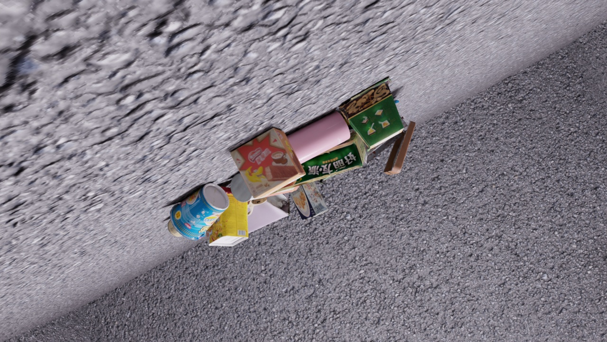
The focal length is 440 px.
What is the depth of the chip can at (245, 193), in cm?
111.5
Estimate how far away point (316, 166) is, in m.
0.96
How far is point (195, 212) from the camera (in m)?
0.93
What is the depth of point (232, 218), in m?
1.03
